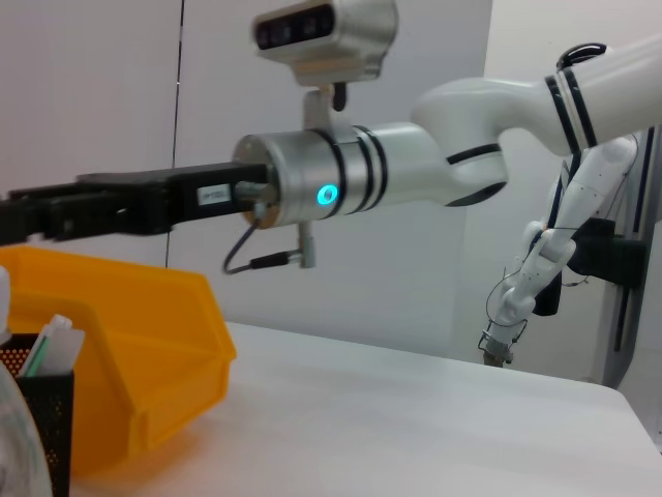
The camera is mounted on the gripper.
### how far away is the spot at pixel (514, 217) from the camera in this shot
~244.1 centimeters.

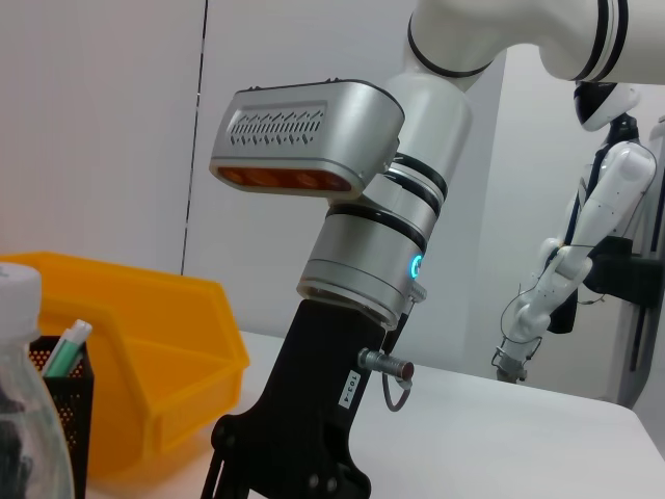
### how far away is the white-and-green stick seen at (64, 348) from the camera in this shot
~34.4 centimeters.

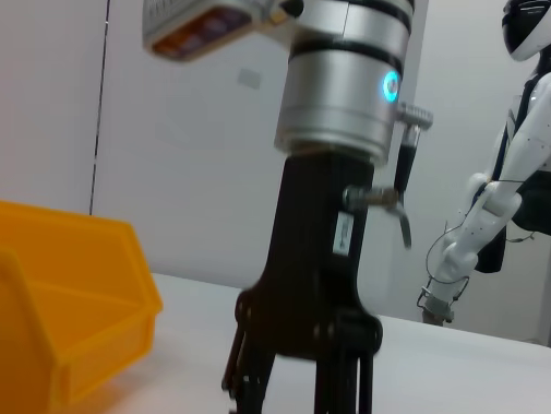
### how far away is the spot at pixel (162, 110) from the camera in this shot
~85.3 centimeters.

